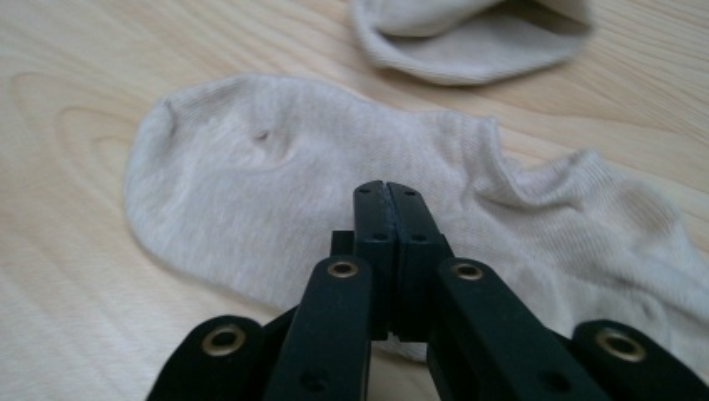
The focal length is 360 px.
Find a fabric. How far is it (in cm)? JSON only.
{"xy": [459, 42], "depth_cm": 13.8}
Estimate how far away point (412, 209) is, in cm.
8.8
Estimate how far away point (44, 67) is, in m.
0.144
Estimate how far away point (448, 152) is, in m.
0.115
